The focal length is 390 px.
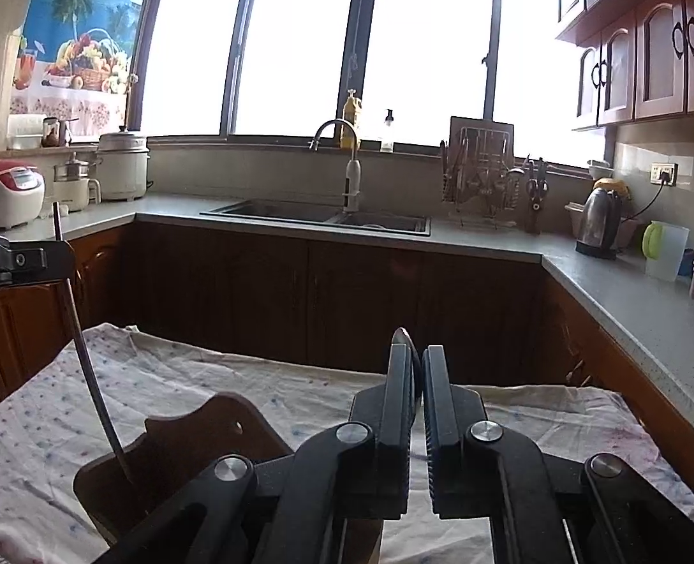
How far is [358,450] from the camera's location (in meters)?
0.073

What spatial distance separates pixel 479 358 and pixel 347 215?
0.711m

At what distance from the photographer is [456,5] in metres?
1.519

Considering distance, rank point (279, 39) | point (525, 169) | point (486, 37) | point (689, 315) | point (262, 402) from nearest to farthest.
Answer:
point (262, 402) < point (689, 315) < point (525, 169) < point (486, 37) < point (279, 39)

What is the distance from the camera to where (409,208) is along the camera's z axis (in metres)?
1.649

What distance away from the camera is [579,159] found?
1.579 m

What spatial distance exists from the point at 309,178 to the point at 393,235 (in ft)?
2.380

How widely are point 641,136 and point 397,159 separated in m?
1.083

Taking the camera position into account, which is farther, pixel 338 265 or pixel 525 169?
pixel 525 169

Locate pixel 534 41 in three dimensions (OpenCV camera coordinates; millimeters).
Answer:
(869, -1169, 1482)

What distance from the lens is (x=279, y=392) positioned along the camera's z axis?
45.4 cm

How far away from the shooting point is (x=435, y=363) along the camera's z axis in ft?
0.347

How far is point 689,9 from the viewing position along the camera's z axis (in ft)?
1.668

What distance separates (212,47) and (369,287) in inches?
64.99

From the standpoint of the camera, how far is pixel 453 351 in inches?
47.15

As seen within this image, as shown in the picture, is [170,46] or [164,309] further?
[170,46]

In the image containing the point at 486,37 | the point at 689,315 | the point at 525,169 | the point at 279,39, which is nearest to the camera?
the point at 689,315

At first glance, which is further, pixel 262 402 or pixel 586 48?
pixel 586 48

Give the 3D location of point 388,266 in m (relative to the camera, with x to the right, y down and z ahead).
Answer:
(0.124, -0.046, 1.164)

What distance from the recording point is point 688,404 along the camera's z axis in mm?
335

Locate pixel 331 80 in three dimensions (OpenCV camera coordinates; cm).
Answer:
(-10.5, -98.3, 175.5)

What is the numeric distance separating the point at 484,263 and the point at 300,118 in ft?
4.080

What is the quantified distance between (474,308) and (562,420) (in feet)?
2.496
